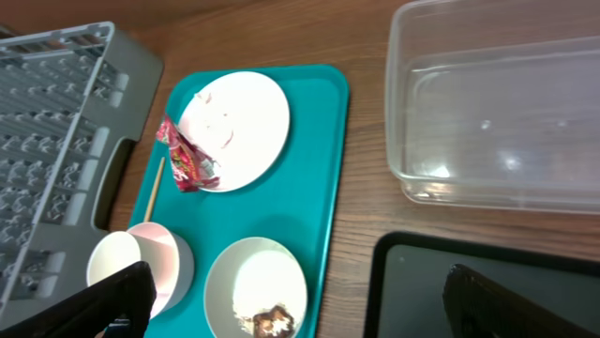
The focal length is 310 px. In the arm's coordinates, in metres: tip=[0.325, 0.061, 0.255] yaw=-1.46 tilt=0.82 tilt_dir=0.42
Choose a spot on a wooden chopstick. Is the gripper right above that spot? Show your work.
Wooden chopstick: pixel (161, 165)
Where the gripper would land: (372, 276)
Offset right in the picture ≈ -0.315 m
Offset up in the picture ≈ 0.162 m
Picture right, in the arm's axes = (cos(yaw), sin(yaw)) = (cos(-1.46), sin(-1.46)) = (0.111, -0.994)
Picture up, in the arm's axes = (-sin(yaw), cos(yaw)) = (0.994, 0.111)
Move = offset right * picture right + offset up * picture up = -0.315 * (0.111, -0.994) + 0.162 * (0.994, 0.111) = (0.126, 0.331) m
Goal = tip + move = (0.325, 0.061) + (0.126, 0.331) = (0.451, 0.392) m
Length of the move = sqrt(0.126^2 + 0.331^2) = 0.354 m
Lined up (within 0.02 m)? 0.354 >= 0.02, so no
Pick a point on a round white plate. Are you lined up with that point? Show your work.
Round white plate: pixel (234, 122)
Where the gripper would land: (372, 276)
Offset right in the picture ≈ -0.186 m
Offset up in the picture ≈ 0.215 m
Picture right, in the arm's axes = (cos(yaw), sin(yaw)) = (cos(-1.46), sin(-1.46)) = (0.111, -0.994)
Picture up, in the arm's axes = (-sin(yaw), cos(yaw)) = (0.994, 0.111)
Move = offset right * picture right + offset up * picture up = -0.186 * (0.111, -0.994) + 0.215 * (0.994, 0.111) = (0.193, 0.209) m
Goal = tip + move = (0.325, 0.061) + (0.193, 0.209) = (0.518, 0.270) m
Length of the move = sqrt(0.193^2 + 0.209^2) = 0.284 m
Lined up (within 0.02 m)? 0.284 >= 0.02, so no
